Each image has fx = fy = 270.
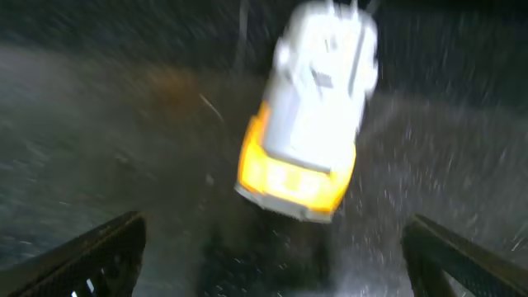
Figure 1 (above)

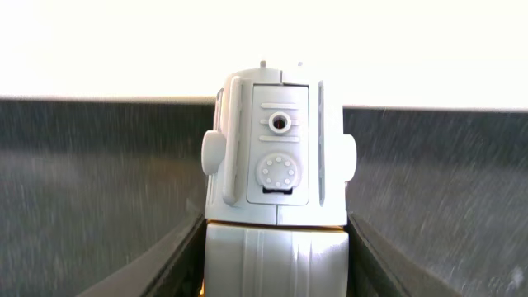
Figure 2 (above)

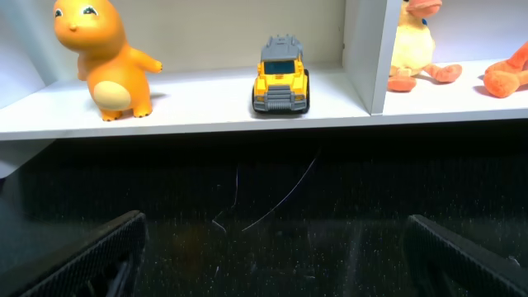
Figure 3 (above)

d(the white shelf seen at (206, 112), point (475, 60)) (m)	0.404
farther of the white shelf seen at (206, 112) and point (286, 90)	white shelf seen at (206, 112)
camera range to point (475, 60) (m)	0.397
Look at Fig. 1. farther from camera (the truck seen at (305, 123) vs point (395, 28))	point (395, 28)
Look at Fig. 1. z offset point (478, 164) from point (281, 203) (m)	0.045
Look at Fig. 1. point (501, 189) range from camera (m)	0.176
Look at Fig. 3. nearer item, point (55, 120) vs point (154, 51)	point (55, 120)
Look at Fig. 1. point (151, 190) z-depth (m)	0.178
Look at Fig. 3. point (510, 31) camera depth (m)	0.374
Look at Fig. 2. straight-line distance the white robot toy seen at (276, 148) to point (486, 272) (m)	0.243
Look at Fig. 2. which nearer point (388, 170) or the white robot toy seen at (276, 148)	white robot toy seen at (276, 148)
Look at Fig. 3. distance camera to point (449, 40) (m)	0.386
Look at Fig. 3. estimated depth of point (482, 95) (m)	0.297
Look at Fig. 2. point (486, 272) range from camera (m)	0.214
